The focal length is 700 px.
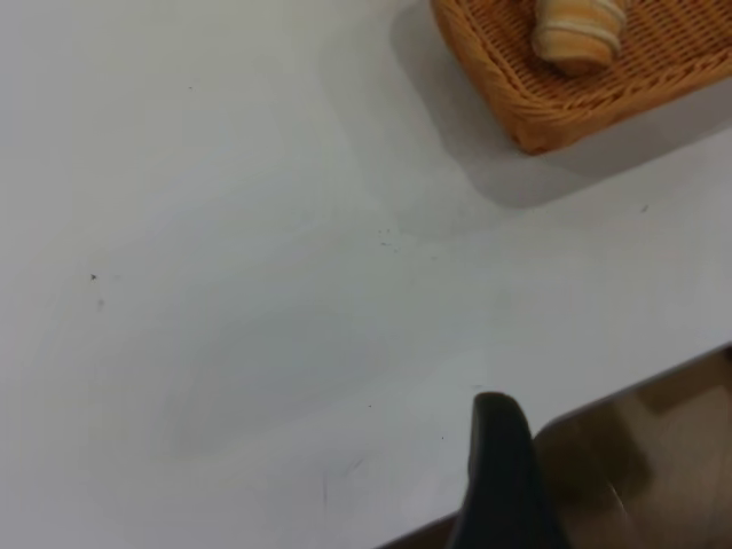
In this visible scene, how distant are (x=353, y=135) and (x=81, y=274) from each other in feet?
0.68

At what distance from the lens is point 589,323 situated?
1.432 feet

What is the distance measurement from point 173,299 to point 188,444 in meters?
0.09

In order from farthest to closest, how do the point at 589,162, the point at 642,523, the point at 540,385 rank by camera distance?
the point at 642,523, the point at 589,162, the point at 540,385

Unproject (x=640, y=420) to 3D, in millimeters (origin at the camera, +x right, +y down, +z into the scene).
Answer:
(465, 247, 1190)

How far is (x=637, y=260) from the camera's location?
45.5 cm

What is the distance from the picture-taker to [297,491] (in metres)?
0.40

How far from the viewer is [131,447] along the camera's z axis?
1.353ft

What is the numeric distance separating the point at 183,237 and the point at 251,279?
0.06 m

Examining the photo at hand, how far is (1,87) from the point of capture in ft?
1.74

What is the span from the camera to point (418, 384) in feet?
1.38

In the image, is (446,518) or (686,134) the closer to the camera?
(446,518)

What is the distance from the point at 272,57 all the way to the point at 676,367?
0.36 m

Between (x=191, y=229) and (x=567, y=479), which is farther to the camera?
(x=567, y=479)

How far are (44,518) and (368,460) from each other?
0.18 m

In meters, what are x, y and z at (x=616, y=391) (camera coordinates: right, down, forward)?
(0.150, 0.070, 0.420)

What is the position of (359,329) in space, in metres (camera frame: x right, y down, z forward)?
(-0.004, 0.035, 0.438)

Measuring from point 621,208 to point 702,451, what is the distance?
86.1cm

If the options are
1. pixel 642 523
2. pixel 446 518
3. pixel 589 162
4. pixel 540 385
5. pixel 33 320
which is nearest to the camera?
pixel 446 518

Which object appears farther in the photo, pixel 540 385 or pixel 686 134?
pixel 686 134

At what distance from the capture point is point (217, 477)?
403mm

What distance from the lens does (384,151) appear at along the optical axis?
19.60 inches

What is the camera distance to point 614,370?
1.390 feet
